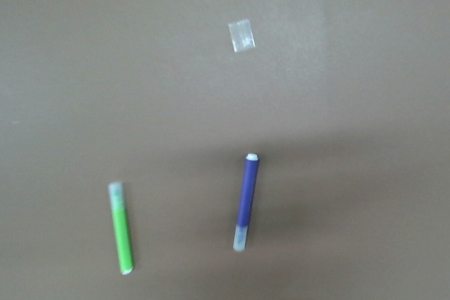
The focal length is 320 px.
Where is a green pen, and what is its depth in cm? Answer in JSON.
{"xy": [115, 189], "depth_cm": 41.9}
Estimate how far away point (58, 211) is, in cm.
43.5
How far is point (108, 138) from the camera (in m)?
0.400
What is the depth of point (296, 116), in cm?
38.0
